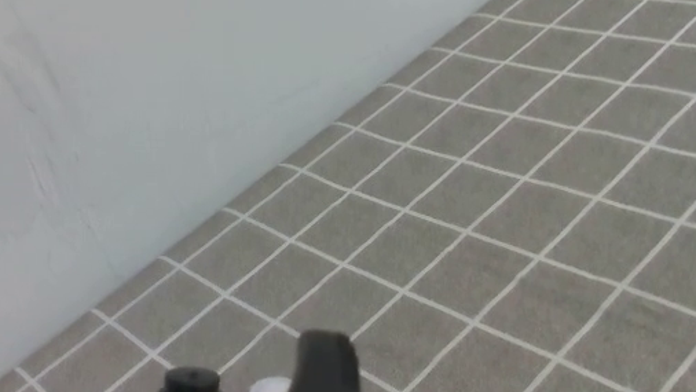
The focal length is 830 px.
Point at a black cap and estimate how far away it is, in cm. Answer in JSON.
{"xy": [190, 389], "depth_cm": 18.3}
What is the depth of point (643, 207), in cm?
38.1
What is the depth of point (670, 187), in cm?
38.6
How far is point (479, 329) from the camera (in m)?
0.352
